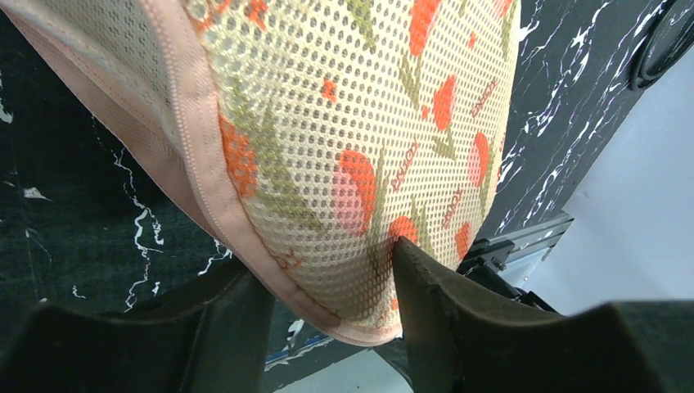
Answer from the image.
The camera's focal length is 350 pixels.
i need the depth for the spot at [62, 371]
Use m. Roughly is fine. About 0.04 meters.
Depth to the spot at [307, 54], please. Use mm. It's 89 millimeters away.
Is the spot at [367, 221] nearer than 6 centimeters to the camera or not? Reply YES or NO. NO.
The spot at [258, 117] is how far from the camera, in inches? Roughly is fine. Maybe 3 inches.
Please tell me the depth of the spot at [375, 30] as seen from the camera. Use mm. Estimated at 103 millimeters.
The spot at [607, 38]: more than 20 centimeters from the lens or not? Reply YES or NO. YES.
